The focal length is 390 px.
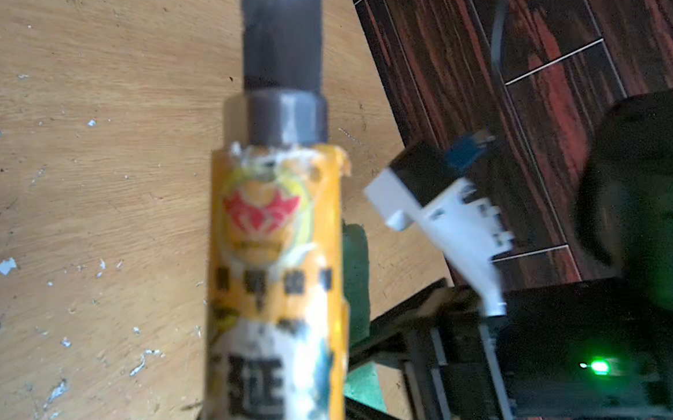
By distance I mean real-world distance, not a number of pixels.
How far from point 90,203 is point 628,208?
0.230 metres

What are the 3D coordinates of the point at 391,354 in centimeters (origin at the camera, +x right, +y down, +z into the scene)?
(2.5, 6.7, 20.7)

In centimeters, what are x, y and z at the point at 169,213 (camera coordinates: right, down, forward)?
(-10.0, 0.2, 22.0)

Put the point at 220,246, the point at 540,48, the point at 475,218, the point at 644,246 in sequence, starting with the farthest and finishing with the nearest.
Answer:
1. the point at 540,48
2. the point at 475,218
3. the point at 644,246
4. the point at 220,246

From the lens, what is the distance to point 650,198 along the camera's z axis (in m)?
0.158

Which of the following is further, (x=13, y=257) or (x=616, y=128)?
(x=616, y=128)

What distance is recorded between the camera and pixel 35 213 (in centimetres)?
15.6

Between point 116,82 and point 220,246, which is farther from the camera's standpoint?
point 116,82

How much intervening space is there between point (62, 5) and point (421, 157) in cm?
21.9

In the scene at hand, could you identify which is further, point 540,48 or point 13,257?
point 540,48

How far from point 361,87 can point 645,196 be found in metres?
0.419

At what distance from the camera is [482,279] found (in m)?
0.210

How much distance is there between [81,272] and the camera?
167 mm

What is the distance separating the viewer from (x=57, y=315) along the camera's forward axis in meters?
0.154

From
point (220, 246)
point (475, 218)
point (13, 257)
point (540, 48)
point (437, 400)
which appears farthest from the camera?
point (540, 48)

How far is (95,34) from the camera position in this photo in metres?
0.207

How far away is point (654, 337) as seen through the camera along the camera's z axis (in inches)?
7.41

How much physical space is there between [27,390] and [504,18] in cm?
65.8

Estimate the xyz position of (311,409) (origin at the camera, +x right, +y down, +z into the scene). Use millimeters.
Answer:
(-4, 25, 54)

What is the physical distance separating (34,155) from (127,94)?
7.1 cm

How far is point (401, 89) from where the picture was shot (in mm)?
663

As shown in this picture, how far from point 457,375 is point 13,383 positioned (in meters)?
0.188

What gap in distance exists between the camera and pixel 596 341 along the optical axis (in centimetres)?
19.4
